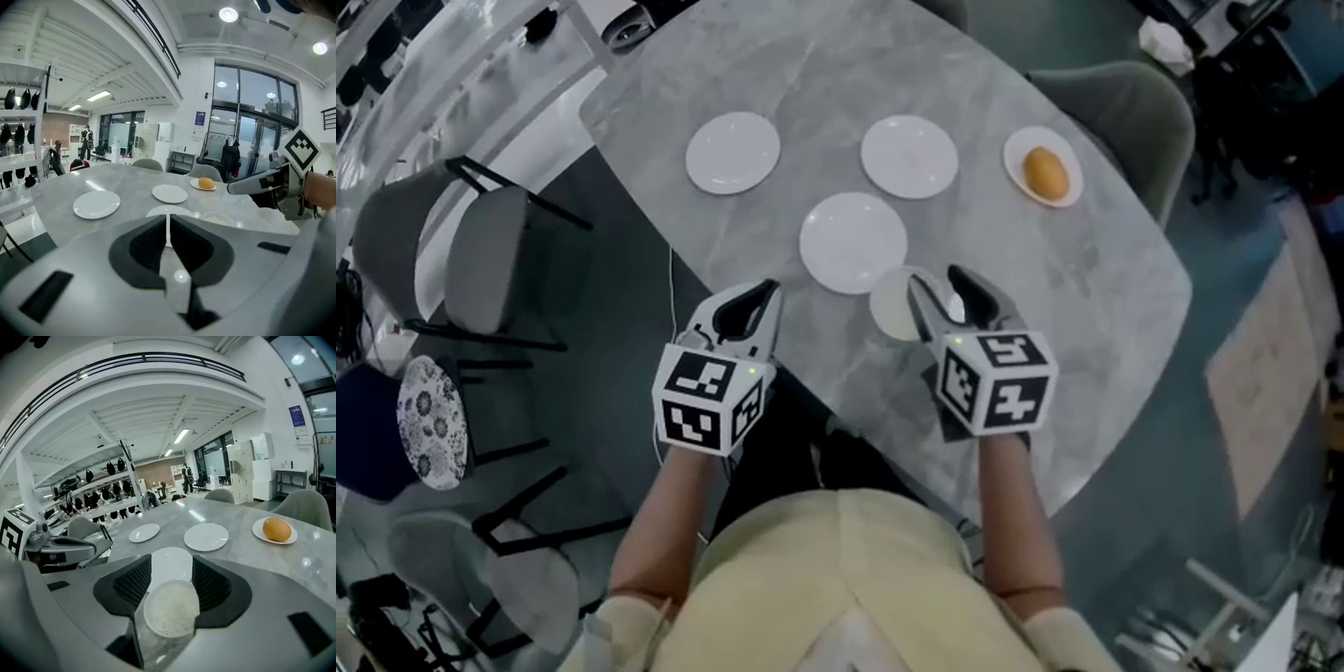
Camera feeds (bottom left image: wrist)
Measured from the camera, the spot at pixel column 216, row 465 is 170.8 inches away.
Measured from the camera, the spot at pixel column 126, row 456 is 46.4 inches away.
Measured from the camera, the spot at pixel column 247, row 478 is 92.4 inches away.
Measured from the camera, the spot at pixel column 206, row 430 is 140.7 inches away.
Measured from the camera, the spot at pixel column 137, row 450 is 168.4 inches away.
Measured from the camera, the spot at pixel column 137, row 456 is 179.5 inches away.
